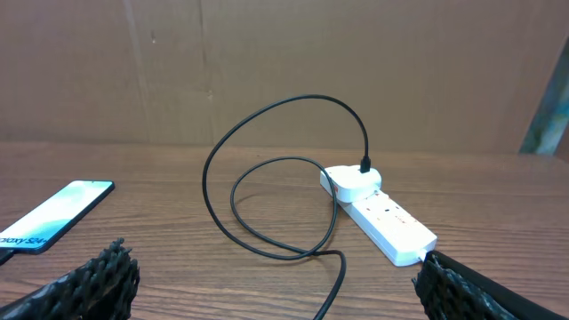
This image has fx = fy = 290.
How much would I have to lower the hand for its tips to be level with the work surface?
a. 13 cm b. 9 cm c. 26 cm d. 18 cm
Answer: d
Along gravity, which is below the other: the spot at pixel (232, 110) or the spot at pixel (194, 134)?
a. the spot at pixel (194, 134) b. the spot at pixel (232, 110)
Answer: a
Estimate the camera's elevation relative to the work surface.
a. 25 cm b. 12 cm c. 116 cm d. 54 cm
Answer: a
